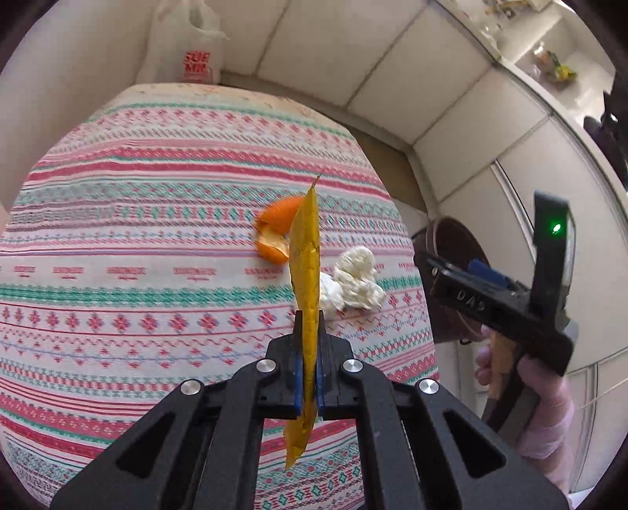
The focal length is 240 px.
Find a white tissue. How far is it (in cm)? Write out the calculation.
Location: (354, 270)
Endpoints: (348, 249), (366, 309)
Size in pixels = √((366 − 348)² + (309 − 249)²) = 63 px
True size ≈ 7.1 cm
Depth = focal length × true size / size in pixels = 240 × 7.1 / 63 = 27.0 cm
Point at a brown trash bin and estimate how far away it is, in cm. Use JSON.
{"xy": [446, 238], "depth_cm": 49.1}
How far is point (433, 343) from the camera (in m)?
0.316
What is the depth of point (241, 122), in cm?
33.4
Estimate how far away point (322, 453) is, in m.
0.188
